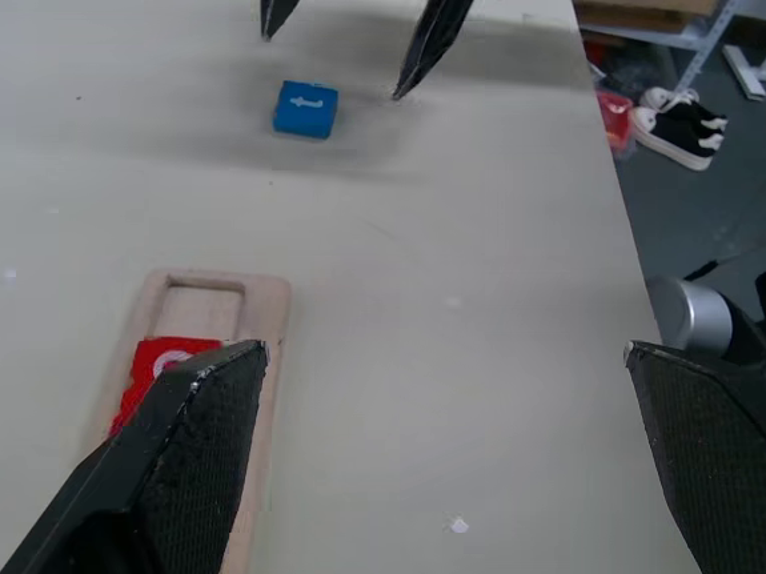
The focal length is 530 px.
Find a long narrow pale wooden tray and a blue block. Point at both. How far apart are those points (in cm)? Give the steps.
Long narrow pale wooden tray: at (208, 305), depth: about 20.1 cm
Blue block: at (307, 107), depth: about 26.3 cm
Difference in the image plane: about 10.5 cm
Depth difference = 26.3 - 20.1 = 6.2 cm
Straight-line distance = sqrt(difference in the image plane^2 + depth difference^2) = sqrt(10.5^2 + 6.2^2) = 12.2 cm
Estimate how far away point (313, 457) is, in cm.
17.5
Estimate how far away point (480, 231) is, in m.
0.24
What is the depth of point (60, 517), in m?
0.06
